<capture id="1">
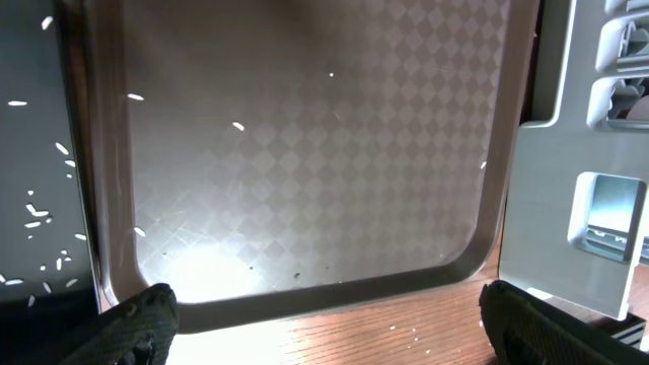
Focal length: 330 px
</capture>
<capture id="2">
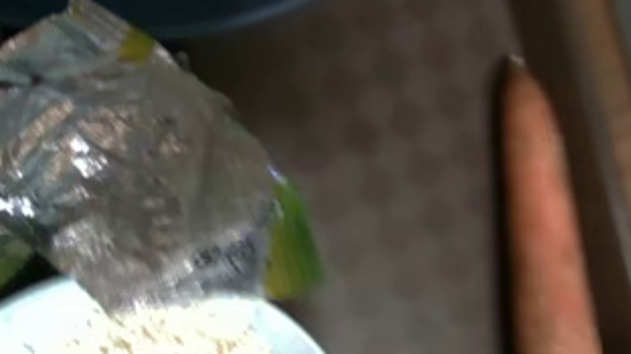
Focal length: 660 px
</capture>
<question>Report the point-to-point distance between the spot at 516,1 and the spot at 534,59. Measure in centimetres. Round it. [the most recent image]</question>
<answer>2 centimeters</answer>
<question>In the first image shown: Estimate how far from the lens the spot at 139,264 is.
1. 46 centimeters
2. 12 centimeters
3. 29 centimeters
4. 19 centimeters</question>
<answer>4</answer>
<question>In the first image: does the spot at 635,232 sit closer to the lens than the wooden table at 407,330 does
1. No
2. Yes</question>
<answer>2</answer>
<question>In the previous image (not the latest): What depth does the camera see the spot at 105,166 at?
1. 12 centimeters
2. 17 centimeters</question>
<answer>2</answer>
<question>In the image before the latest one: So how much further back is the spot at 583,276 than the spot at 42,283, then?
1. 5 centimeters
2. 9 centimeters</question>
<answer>2</answer>
